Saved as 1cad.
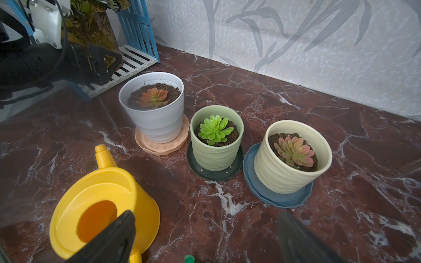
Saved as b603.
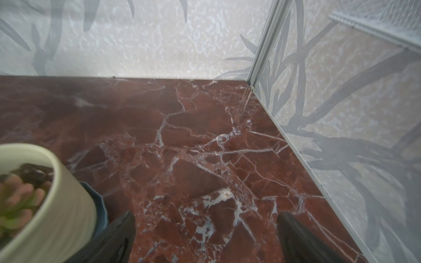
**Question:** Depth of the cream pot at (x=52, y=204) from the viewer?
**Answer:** 109 millimetres.

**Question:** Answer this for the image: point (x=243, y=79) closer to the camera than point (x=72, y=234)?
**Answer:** No.

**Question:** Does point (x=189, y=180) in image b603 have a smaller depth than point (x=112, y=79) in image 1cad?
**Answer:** Yes.

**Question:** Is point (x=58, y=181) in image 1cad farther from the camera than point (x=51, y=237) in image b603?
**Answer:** Yes.

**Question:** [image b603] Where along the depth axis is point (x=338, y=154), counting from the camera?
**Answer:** 296 millimetres.

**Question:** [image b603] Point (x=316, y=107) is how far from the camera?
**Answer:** 332 millimetres.

